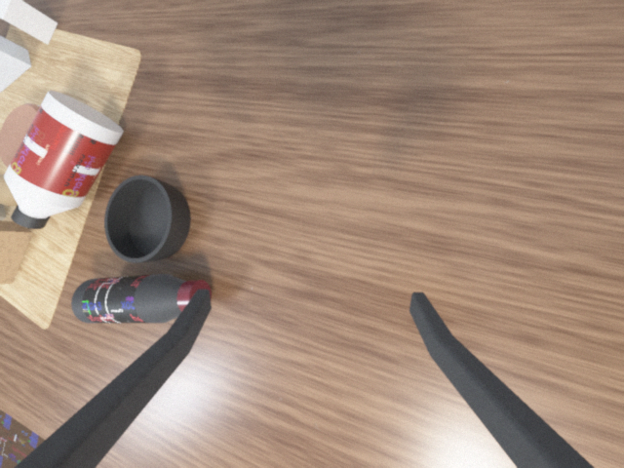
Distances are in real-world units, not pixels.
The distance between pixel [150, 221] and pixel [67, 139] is 106 mm.
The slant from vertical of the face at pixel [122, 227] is 6°.
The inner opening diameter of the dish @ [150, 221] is 77 mm.
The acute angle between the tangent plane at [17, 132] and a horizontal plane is 0°.
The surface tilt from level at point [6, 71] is 90°.
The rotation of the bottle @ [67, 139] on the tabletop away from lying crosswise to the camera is 52°.
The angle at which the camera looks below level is 70°.
